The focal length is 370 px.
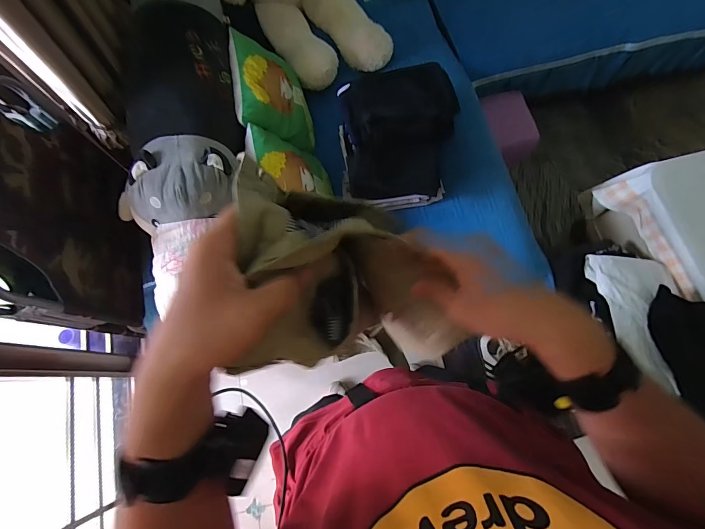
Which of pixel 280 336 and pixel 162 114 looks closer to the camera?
pixel 280 336

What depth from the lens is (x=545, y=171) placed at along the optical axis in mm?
1691

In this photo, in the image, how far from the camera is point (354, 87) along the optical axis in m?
1.01

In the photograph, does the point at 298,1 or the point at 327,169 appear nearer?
the point at 327,169

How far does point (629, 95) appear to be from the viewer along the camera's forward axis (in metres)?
1.65

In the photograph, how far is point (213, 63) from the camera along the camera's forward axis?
3.534ft

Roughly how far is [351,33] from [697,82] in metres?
1.62

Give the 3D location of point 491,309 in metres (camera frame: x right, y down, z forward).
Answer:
(0.114, 0.037, 0.300)

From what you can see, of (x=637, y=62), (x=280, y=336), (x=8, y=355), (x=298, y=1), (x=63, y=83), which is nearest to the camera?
(x=280, y=336)

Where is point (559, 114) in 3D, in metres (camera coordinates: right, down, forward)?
(0.913, -0.660, 1.616)

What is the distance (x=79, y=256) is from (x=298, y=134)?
2.373 feet

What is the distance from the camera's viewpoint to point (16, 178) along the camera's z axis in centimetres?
86.5

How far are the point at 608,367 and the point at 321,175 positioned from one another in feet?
3.14

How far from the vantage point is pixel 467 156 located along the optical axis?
48.79 inches

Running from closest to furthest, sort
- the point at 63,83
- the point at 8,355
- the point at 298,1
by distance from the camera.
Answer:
the point at 63,83 → the point at 8,355 → the point at 298,1

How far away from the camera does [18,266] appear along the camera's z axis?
33.32 inches

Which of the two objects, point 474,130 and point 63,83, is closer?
point 63,83

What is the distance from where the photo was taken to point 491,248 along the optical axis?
112.3 cm

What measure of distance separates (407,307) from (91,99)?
105.5cm

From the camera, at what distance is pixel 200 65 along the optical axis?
3.391ft

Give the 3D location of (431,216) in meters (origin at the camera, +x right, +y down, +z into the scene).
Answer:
(0.248, -0.151, 1.157)

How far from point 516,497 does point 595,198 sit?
1.34 meters

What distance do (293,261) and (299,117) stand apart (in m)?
1.04
